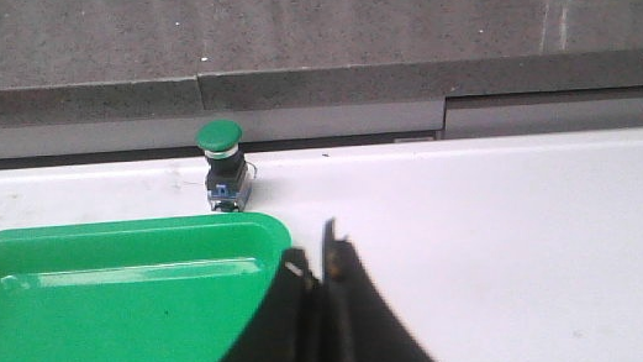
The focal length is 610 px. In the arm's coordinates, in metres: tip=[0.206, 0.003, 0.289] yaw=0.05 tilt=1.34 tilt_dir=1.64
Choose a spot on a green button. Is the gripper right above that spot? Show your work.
Green button: at (220, 166)
Where the gripper would land: below the image
Gap right in the image ≈ -0.099 m
Gap up in the image ≈ 0.319 m
Image right, in the arm's axes = (cos(yaw), sin(yaw)) = (cos(0.05), sin(0.05)) = (0.999, 0.050)
Image up, in the arm's axes = (-sin(yaw), cos(yaw)) = (-0.050, 0.999)
Move = gap right * image right + gap up * image up = -0.099 * (0.999, 0.050) + 0.319 * (-0.050, 0.999) = (-0.115, 0.314) m
New position = tip + move = (0.206, 0.003) + (-0.115, 0.314) = (0.091, 0.317) m
Distance to move = sqrt((-0.115)^2 + 0.314^2) = 0.334 m
Lined up (within 0.02 m)? 0.334 >= 0.02, so no
